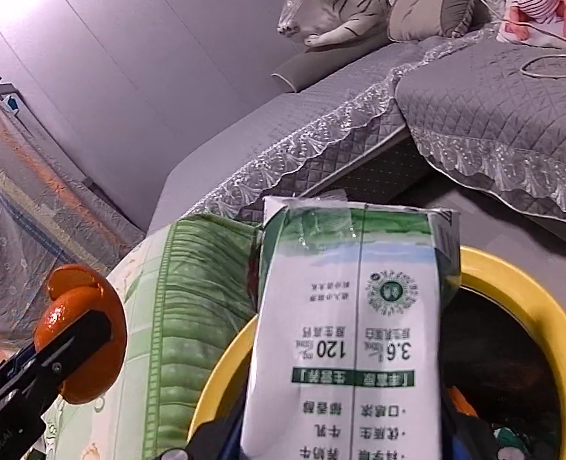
Q1. Which lies at a shorter distance from the camera: the surface at <535, 57> or the surface at <168, 169>?
A1. the surface at <535, 57>

Q2. Need depth of the surface at <110, 202> from the camera.
A2. 194.3 cm

Q3. Between the surface at <110, 202> and the surface at <535, 57>, how far is it?
A3. 207.9 cm

Q4. I need to know which of the surface at <436, 119> and the surface at <486, 199> is farther from the camera.
A4. the surface at <486, 199>

Q5. whats closer to the camera the surface at <327, 390> or the surface at <58, 129>
A5. the surface at <327, 390>

